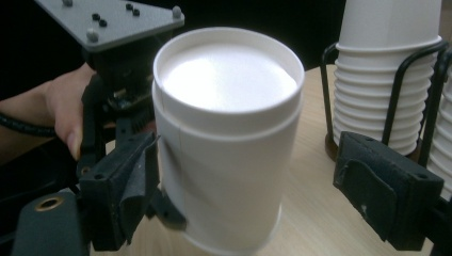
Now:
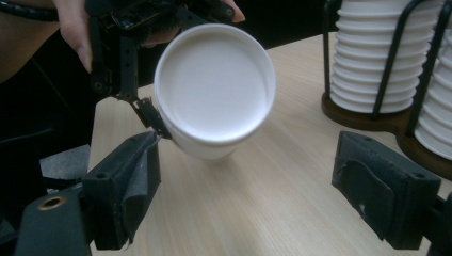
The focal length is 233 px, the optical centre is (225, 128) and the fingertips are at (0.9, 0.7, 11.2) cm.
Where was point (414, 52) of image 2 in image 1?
[414, 103]
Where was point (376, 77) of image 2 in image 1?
[379, 125]
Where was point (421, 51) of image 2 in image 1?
[421, 100]
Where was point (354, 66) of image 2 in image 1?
[355, 114]
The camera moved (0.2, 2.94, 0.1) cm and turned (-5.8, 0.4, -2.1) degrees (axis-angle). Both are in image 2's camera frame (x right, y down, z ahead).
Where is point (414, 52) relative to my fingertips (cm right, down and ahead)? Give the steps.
Same point in image 1: (414, 103)
Lens distortion: small
With the camera's turn undone = (414, 103) rotated by (5.8, -0.4, 2.1) degrees = (415, 86)
Shift in y = 86 - 52 = 34 px
Pixels from centre = 86 - 128 = -42 px
Depth = (focal length * move down - pixels from centre * move ahead) / shift = (233 * 2.94 - (-42) * 0.1) / 34 = (685.02 - (-4.2)) / 34 = 689.22 / 34 = 20.3 cm
Right of the camera = (x - centre x) * depth / focal length = (414 - 225) * 20.3 / 233 = 16.5 cm
Down from the camera = (y - centre y) * depth / focal length = (52 - 128) * 20.3 / 233 = -6.6 cm
From the fingertips = (right, down, depth) - fingertips = (16.5, -6.6, 20.3) - (0.9, 0.7, 11.2) = (15.6, -7.3, 9.1) cm
Between the fingers? no
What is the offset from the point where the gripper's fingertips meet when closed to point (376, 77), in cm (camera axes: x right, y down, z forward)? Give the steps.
Same point in image 1: (379, 125)
Lens distortion: small
With the camera's turn undone = (379, 125) rotated by (5.8, -0.4, 2.1) degrees = (378, 107)
Shift in y = 107 - 77 = 30 px
Pixels from centre = 107 - 128 = -21 px
Depth = (focal length * move down - pixels from centre * move ahead) / shift = (233 * 2.94 - (-21) * 0.1) / 30 = (685.02 - (-2.1)) / 30 = 687.12 / 30 = 22.9 cm
Right of the camera ≈ 15.0 cm
Down from the camera ≈ -5.0 cm
From the fingertips = (right, down, depth) - fingertips = (15.0, -5.0, 22.9) - (0.9, 0.7, 11.2) = (14.1, -5.7, 11.7) cm
Between the fingers? no
